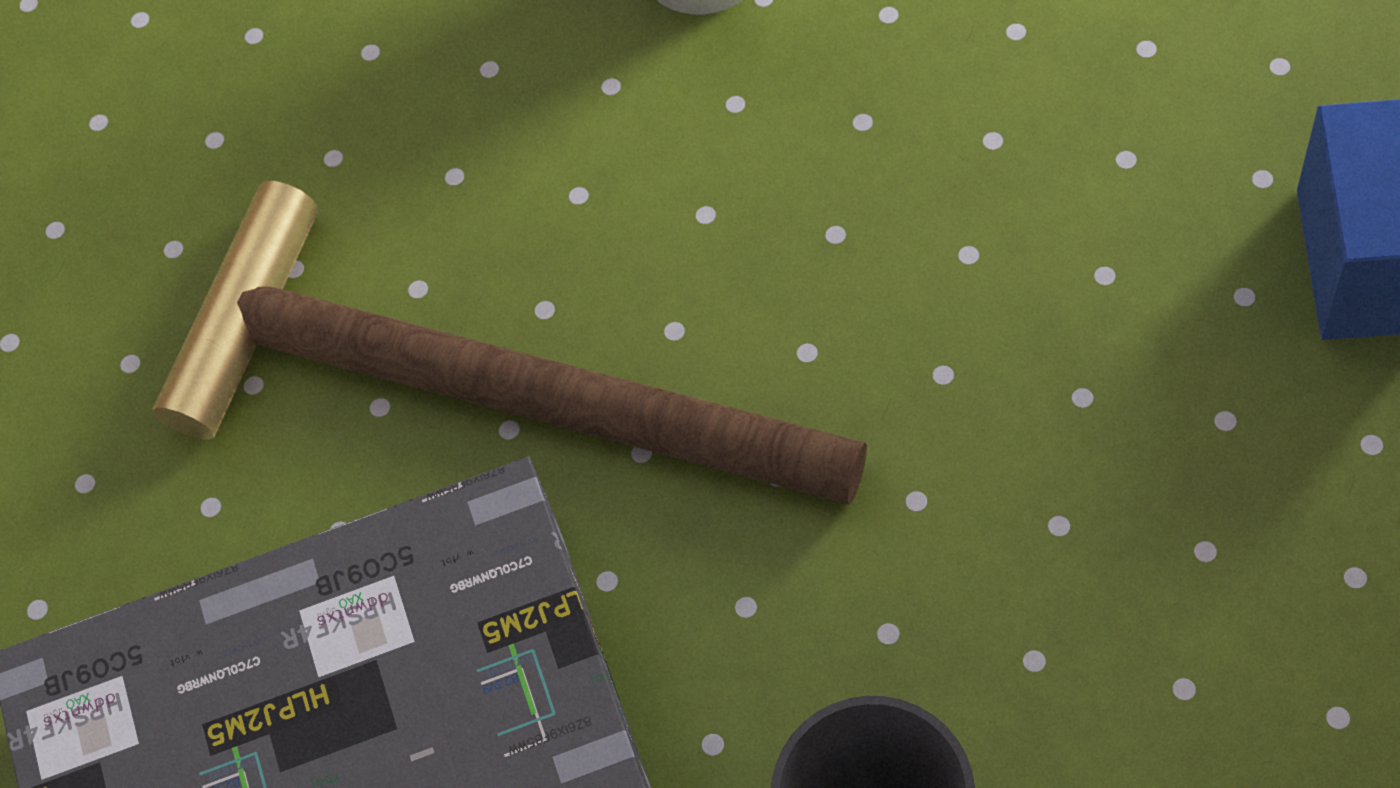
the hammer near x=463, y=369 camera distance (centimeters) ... 90.0
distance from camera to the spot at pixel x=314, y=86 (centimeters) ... 99.8
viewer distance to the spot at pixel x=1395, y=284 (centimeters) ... 85.1
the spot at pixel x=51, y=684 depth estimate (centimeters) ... 82.1
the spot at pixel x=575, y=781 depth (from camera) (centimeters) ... 78.3
